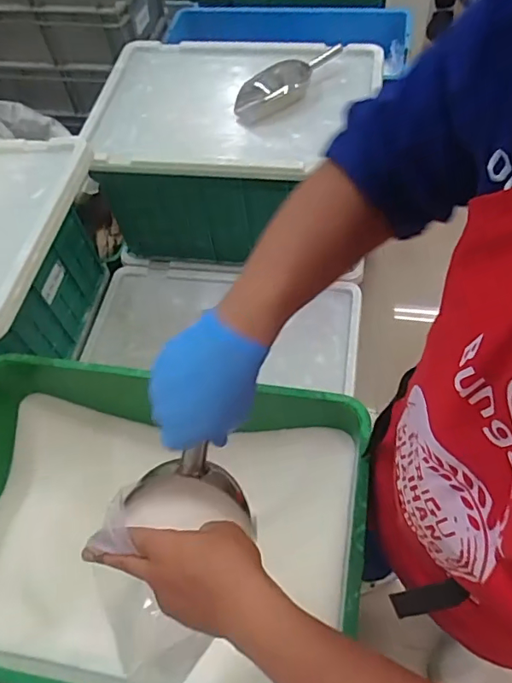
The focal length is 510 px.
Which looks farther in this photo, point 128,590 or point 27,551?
point 27,551

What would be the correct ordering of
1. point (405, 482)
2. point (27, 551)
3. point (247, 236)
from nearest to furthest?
point (405, 482)
point (27, 551)
point (247, 236)

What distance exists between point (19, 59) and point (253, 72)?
73.0 cm

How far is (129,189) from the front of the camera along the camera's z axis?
1.344m

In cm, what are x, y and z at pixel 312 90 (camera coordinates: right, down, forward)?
(12.9, -56.6, 116.6)

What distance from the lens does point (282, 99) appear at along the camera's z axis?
1.120m

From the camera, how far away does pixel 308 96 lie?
116.4 cm

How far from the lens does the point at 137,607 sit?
1.620 ft

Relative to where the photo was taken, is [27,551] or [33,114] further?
[33,114]

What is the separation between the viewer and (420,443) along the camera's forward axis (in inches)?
13.93

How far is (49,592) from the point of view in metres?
0.859

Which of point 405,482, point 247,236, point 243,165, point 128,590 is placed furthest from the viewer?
point 247,236

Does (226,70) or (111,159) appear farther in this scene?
(226,70)

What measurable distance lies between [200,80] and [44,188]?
0.507 meters

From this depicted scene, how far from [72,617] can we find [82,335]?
0.620m

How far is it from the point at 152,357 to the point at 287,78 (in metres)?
0.698

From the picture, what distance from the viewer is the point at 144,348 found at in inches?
47.40

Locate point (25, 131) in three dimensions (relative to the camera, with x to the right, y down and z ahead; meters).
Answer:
(-0.672, -0.609, 1.525)

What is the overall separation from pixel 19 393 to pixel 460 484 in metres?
0.768

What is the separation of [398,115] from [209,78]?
3.350ft

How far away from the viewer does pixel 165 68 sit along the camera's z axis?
4.195ft

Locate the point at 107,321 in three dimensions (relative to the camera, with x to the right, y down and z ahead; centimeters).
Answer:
(-36.4, -4.8, 126.0)

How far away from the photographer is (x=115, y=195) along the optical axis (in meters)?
1.399
